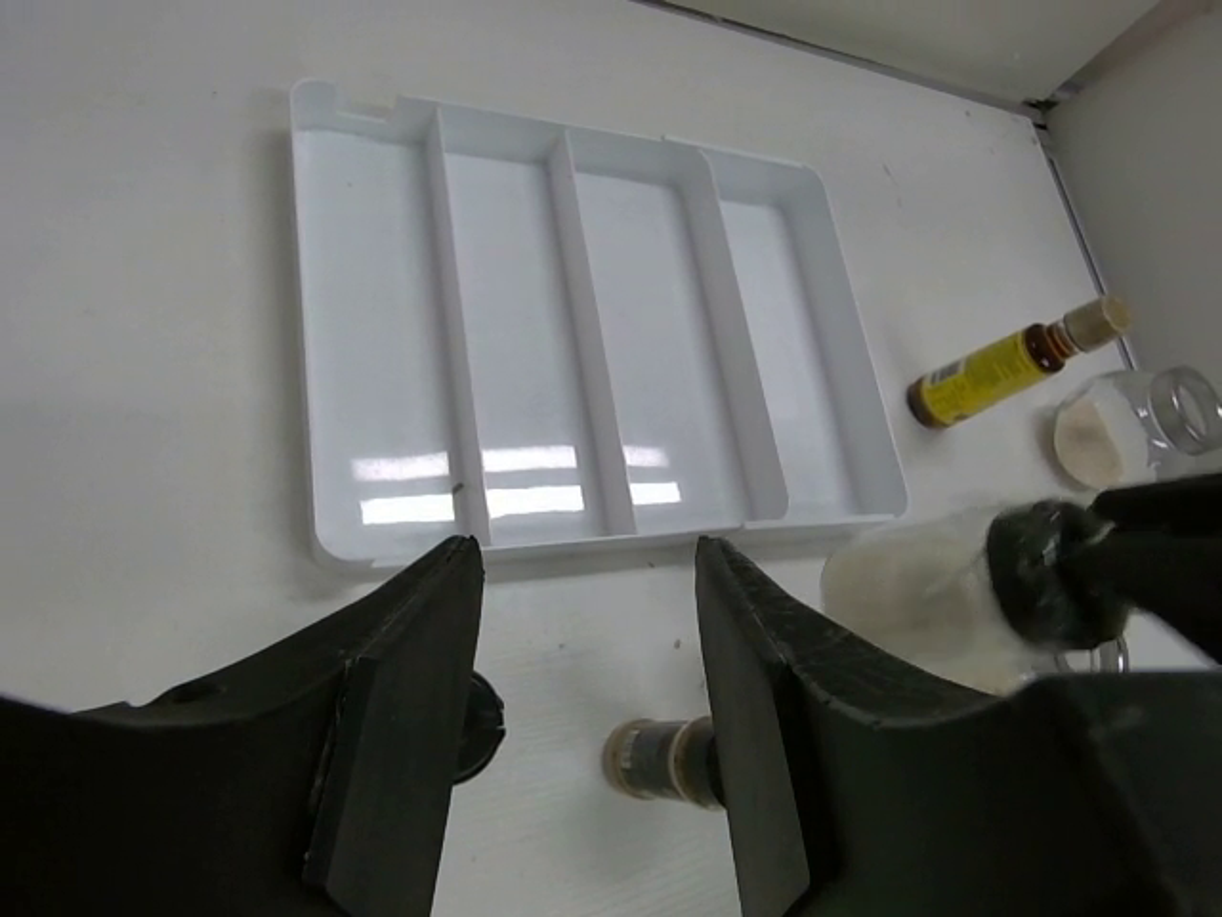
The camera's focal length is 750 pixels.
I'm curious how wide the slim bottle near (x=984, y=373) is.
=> Around 3.7 cm.
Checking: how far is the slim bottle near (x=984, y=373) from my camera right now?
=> Around 52.2 cm.
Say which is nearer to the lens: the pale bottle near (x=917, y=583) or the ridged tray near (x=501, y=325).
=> The pale bottle.
